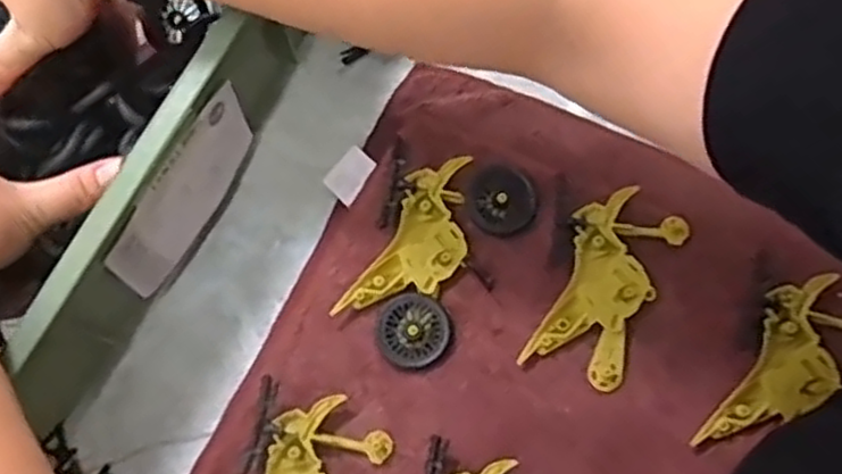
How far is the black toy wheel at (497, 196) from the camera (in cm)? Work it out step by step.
Edge pixels: (501, 164), (501, 237)
Actual size ≈ 3.9 cm
Size in pixels = 237 - 164 = 73 px
Focal length ≈ 790 px
Depth = focal length × actual size / size in pixels = 790 × 3.9 / 73 = 42.2 cm
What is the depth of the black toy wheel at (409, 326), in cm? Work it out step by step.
Edge pixels: (413, 291), (413, 371)
Actual size ≈ 4.1 cm
Size in pixels = 371 - 291 = 80 px
Depth = focal length × actual size / size in pixels = 790 × 4.1 / 80 = 40.5 cm
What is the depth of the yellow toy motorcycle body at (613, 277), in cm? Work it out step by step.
Edge pixels: (675, 216), (596, 390)
Actual size ≈ 9.8 cm
Size in pixels = √((675 - 596)² + (390 - 216)²) = 191 px
Depth = focal length × actual size / size in pixels = 790 × 9.8 / 191 = 40.5 cm
